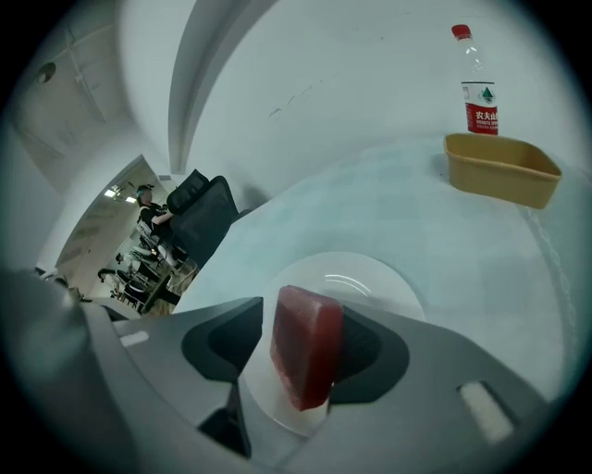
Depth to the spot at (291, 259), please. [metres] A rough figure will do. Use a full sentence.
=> The estimated depth of the spot at (291, 259) from the camera is 0.18 m.
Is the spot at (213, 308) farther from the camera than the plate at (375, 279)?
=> no
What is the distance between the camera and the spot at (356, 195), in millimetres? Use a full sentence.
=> From the viewpoint of this photo, the spot at (356, 195) is 209 mm away.
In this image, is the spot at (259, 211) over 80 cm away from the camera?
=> no
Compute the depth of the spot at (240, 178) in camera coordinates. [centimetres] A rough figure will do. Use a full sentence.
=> Relative to the camera, the spot at (240, 178) sits at a depth of 102 cm.
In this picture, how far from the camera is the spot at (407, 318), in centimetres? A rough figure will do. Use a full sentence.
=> The camera sees the spot at (407, 318) at a depth of 7 cm.
